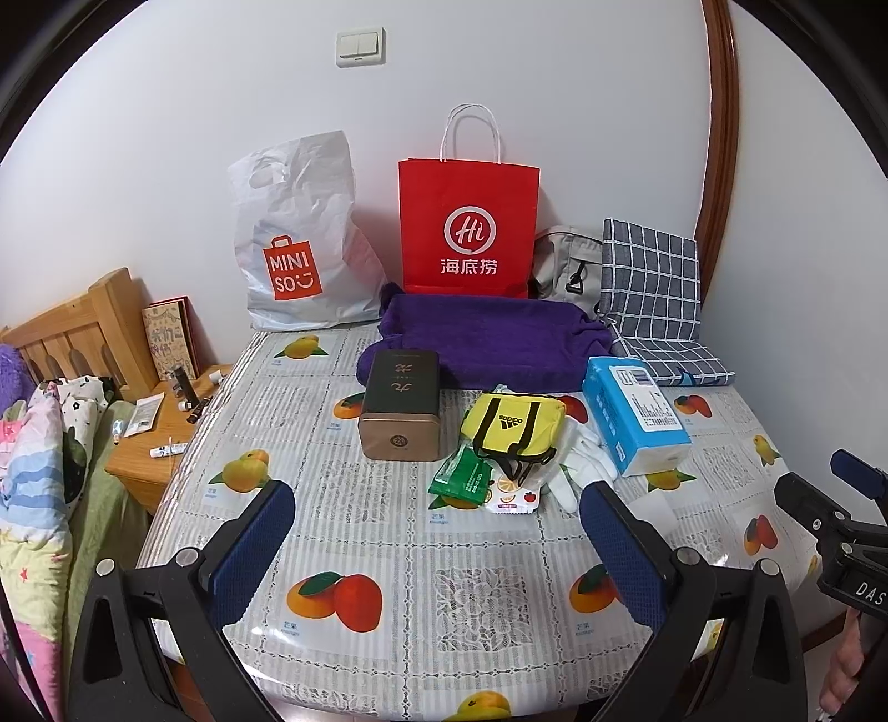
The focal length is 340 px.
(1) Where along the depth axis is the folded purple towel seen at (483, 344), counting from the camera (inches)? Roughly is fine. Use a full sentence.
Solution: Seen from the camera, the folded purple towel seen at (483, 344) lies at a depth of 21 in.
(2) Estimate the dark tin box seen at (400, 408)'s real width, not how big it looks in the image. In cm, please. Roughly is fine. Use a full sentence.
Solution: The estimated width of the dark tin box seen at (400, 408) is 8 cm.
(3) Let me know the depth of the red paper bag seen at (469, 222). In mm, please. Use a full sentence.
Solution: Seen from the camera, the red paper bag seen at (469, 222) lies at a depth of 513 mm.
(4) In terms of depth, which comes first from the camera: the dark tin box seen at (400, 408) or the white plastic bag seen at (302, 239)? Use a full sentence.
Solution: Of the white plastic bag seen at (302, 239) and the dark tin box seen at (400, 408), the one nearer the lens is the dark tin box.
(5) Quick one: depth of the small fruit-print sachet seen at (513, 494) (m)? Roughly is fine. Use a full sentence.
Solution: In camera coordinates, the small fruit-print sachet seen at (513, 494) has a depth of 0.32 m.
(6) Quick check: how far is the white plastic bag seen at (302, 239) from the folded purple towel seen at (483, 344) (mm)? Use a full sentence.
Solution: The 3D distance between the white plastic bag seen at (302, 239) and the folded purple towel seen at (483, 344) comes to 320 mm.
